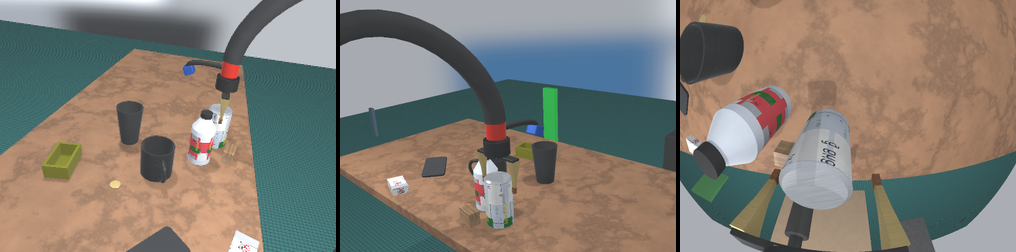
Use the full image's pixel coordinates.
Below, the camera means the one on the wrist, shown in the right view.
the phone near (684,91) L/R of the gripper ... Left
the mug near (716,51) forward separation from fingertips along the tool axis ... 3.4 centimetres
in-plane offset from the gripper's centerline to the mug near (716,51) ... 13.8 centimetres to the left, 13.5 centimetres up
